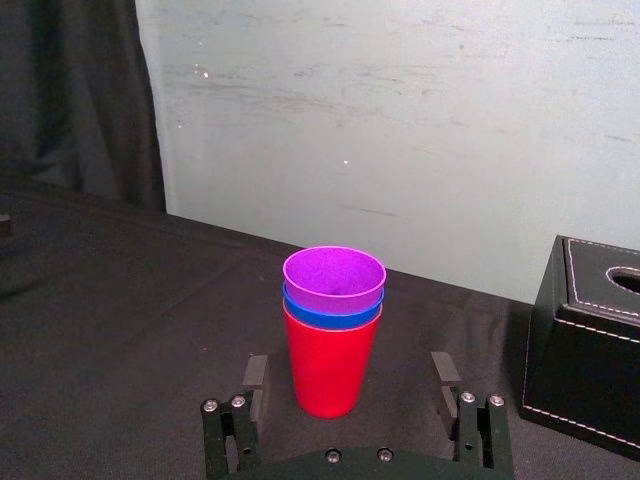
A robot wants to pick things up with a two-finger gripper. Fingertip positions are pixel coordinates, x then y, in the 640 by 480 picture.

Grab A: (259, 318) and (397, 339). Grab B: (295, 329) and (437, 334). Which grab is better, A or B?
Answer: A

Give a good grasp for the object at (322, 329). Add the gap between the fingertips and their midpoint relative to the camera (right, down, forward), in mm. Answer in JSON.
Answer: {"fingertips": [[266, 301], [396, 310]], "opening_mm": 85, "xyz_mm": [5, 39, 258]}

